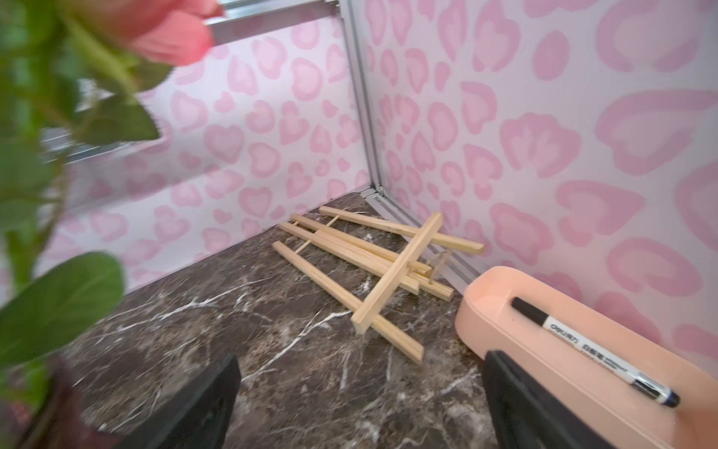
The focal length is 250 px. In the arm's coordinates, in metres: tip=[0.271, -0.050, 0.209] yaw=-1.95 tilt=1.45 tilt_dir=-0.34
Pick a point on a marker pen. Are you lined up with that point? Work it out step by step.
Marker pen: at (595, 351)
Going straight down, the gripper lands: below the image
Offset right in the image ≈ 0.204 m
Offset up in the image ≈ 0.101 m
Image right, in the arm's axes = (cos(yaw), sin(yaw)) = (cos(-1.95), sin(-1.95)) = (-0.370, -0.929)
Image up, in the arm's axes = (-sin(yaw), cos(yaw)) = (0.929, -0.370)
Move = offset right · image right + offset up · image up = 0.204 · (-0.370, -0.929) + 0.101 · (0.929, -0.370) = (0.018, -0.227) m
Goal = tip + move = (0.271, -0.050) + (0.018, -0.227) = (0.289, -0.277) m
Distance to move = √(0.018² + (-0.227)²) = 0.228 m
Lined up (within 0.02 m)? 0.228 ≥ 0.02, so no
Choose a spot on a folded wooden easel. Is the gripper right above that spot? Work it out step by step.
Folded wooden easel: at (372, 260)
Going straight down, the gripper lands: below the image
Offset right in the image ≈ -0.019 m
Offset up in the image ≈ 0.255 m
Image right, in the arm's axes = (cos(yaw), sin(yaw)) = (cos(-1.95), sin(-1.95)) = (-0.370, -0.929)
Image up, in the arm's axes = (-sin(yaw), cos(yaw)) = (0.929, -0.370)
Move = offset right · image right + offset up · image up = -0.019 · (-0.370, -0.929) + 0.255 · (0.929, -0.370) = (0.244, -0.077) m
Goal = tip + move = (0.271, -0.050) + (0.244, -0.077) = (0.515, -0.127) m
Distance to move = √(0.244² + (-0.077)²) = 0.256 m
Lined up (within 0.02 m)? 0.256 ≥ 0.02, so no
